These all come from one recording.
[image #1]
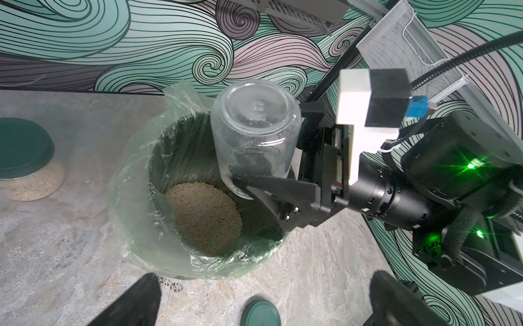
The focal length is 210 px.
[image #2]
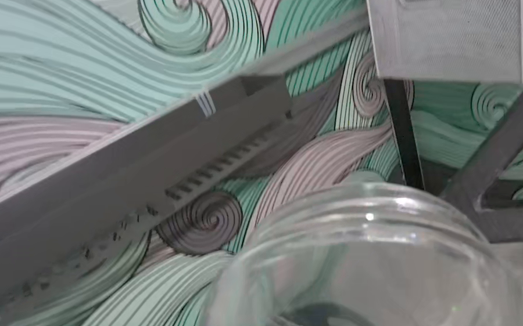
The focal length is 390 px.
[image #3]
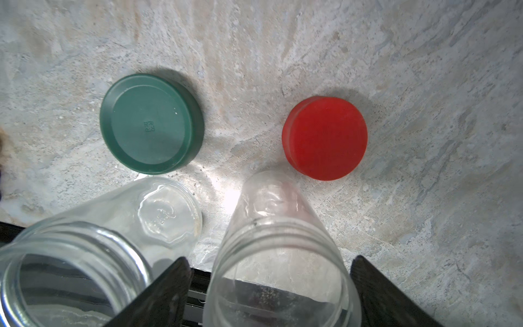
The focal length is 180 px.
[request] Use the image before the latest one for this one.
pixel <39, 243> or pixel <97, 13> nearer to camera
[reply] Pixel <39, 243>
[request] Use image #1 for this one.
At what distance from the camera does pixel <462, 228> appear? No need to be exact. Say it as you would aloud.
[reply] Nineteen centimetres
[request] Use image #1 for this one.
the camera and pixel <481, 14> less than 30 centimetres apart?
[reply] No
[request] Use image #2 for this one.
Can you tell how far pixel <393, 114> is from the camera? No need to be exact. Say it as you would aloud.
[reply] Eighty-one centimetres
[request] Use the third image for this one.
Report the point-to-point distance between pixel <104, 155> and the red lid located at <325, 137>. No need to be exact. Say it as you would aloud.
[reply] Twenty-one centimetres
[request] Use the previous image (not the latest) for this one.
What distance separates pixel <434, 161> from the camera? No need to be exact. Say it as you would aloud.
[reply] Eighty centimetres
